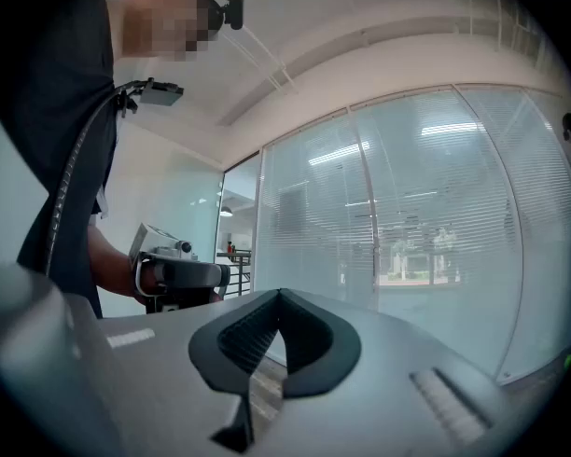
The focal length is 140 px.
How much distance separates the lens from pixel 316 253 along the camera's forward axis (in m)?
1.08

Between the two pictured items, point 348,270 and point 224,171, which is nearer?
point 348,270

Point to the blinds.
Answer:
(424, 230)

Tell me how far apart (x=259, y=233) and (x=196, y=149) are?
180.3 cm

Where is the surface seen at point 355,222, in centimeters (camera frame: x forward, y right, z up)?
(94.9, 49.4, 4.0)

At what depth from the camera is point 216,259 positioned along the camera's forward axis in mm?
2012

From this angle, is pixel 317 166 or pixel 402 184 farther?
pixel 317 166

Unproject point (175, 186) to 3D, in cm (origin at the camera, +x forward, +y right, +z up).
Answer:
(160.1, -151.7, 56.1)

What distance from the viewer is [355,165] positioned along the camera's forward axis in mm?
994

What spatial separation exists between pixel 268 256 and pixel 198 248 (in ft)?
3.82

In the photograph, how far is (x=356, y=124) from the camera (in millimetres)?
1009

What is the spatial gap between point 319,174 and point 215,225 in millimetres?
1706

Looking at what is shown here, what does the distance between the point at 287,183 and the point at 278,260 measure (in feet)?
2.50

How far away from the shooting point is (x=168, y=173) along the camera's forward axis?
1.51 m

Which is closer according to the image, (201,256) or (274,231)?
(274,231)

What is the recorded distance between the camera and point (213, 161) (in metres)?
2.08

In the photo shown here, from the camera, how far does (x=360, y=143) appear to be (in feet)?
3.19

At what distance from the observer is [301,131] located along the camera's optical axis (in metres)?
1.38
